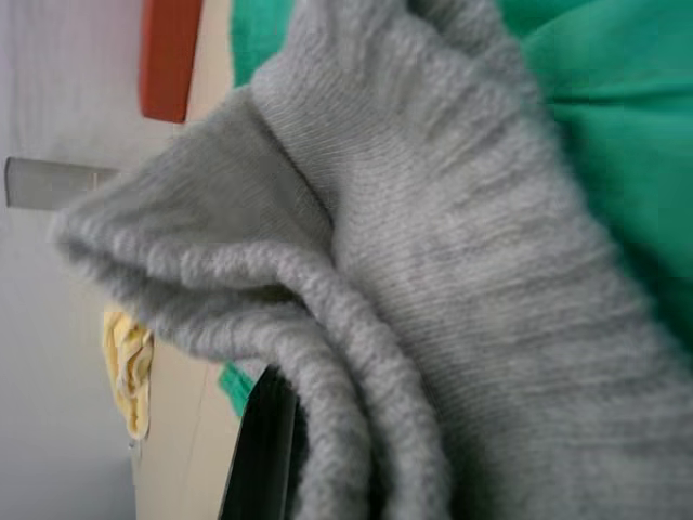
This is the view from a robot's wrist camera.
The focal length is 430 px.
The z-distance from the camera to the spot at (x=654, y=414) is 7.7 centimeters.
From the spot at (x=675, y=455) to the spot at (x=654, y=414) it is 0.8 centimeters.
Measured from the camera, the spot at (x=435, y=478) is 8.2 centimeters away.
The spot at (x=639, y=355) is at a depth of 8.0 centimeters.
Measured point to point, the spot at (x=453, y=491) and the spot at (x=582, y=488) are 2.5 centimeters apart.
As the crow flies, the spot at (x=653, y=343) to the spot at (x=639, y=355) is 0.3 centimeters.
